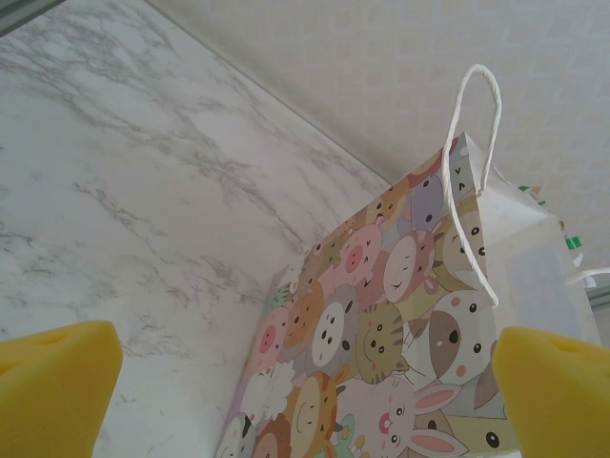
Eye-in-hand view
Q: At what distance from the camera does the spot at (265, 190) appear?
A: 0.505 metres
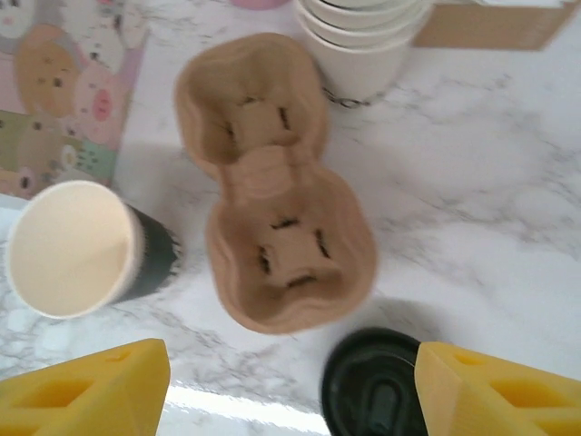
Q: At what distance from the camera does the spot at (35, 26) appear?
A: 0.251 metres
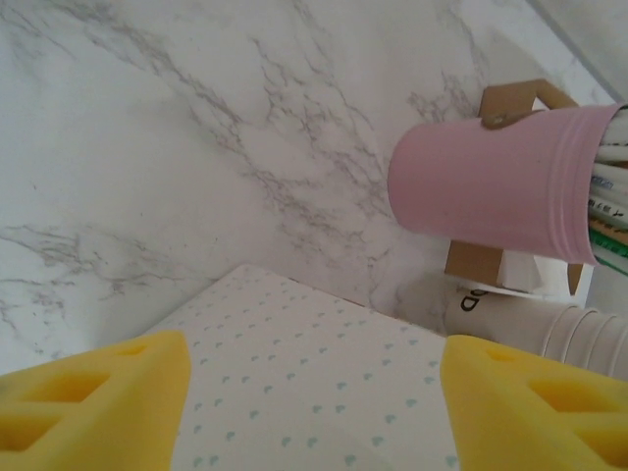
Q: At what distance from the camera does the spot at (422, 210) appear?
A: 0.324 metres
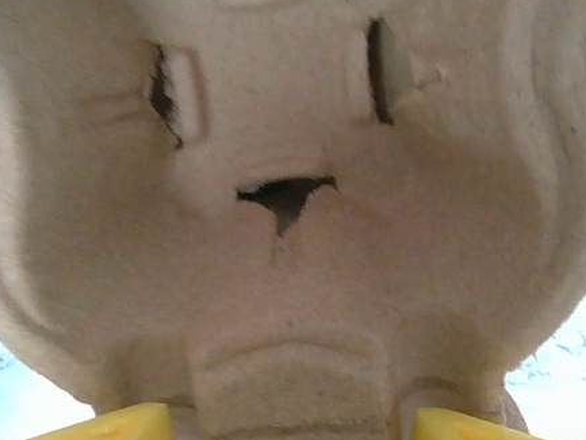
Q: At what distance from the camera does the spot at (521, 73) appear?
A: 0.087 metres
